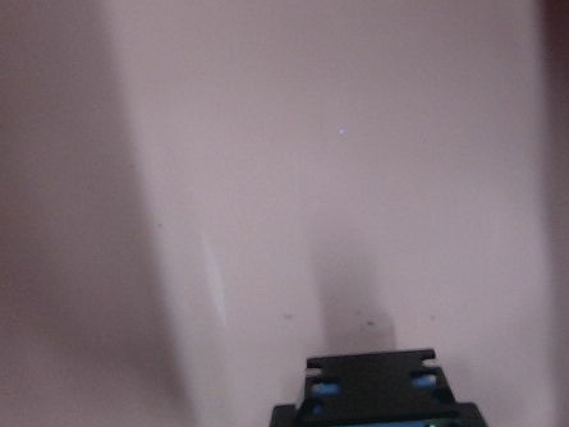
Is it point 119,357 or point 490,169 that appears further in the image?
point 119,357

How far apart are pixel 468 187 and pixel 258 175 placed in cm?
5.5

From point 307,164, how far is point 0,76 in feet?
0.260

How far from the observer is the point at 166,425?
178 millimetres

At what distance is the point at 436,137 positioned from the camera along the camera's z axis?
0.497 ft

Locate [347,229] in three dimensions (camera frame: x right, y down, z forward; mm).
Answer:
(17, 4, 159)

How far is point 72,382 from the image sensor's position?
176 mm

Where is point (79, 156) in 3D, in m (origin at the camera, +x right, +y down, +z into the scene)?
(-0.053, -0.015, 0.158)

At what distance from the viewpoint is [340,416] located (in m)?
0.125

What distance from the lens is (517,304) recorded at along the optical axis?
16.2 cm

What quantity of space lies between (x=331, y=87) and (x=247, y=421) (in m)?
0.100

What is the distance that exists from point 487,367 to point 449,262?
3.5 centimetres

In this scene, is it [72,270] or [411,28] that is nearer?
[411,28]

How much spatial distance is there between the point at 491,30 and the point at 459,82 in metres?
0.014

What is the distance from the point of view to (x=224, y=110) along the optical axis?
0.502ft

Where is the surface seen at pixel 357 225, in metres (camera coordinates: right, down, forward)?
(0.020, 0.003, 0.159)

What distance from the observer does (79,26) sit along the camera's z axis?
14.9 cm

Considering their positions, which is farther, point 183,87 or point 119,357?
point 119,357

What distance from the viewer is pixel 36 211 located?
6.40 inches

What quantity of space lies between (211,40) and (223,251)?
5.5cm

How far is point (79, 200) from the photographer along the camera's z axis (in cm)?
16.1
